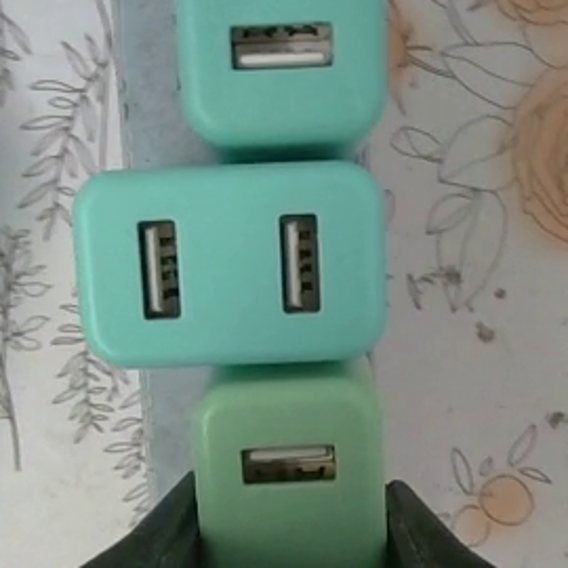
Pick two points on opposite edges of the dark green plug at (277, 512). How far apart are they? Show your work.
Real size ~ 2.5 cm
Edge pixels: (199, 517), (384, 506)
Size in the image = sqrt((384 - 199)**2 + (517 - 506)**2) = 185 px
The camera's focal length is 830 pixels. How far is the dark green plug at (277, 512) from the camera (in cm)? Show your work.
Distance = focal length * real size / size in the image = 830 * 2.5 / 185 = 11.2 cm
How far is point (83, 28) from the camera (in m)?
0.168
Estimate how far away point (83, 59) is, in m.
0.169
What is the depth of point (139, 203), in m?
0.103
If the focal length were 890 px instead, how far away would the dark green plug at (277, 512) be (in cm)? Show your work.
Distance = focal length * real size / size in the image = 890 * 2.5 / 185 = 12.0 cm
